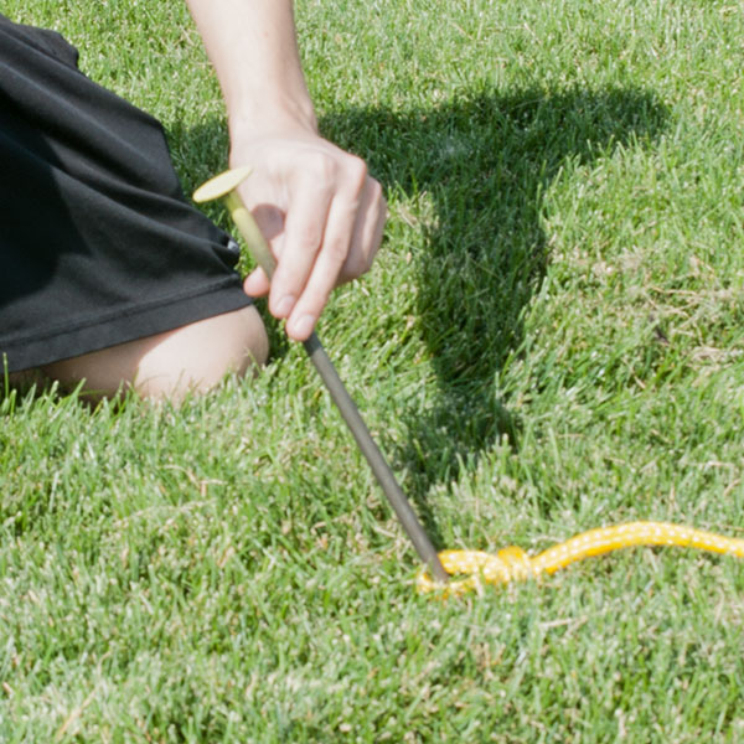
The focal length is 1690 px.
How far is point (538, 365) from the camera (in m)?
1.496
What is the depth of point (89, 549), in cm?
130.8
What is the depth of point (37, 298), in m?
1.487
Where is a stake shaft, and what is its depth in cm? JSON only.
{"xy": [344, 402], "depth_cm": 117.9}
